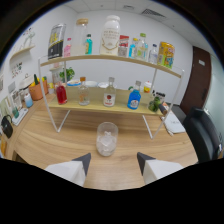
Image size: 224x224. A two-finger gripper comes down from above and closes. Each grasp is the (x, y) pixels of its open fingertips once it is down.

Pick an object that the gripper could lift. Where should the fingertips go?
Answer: [[94, 134], [120, 136]]

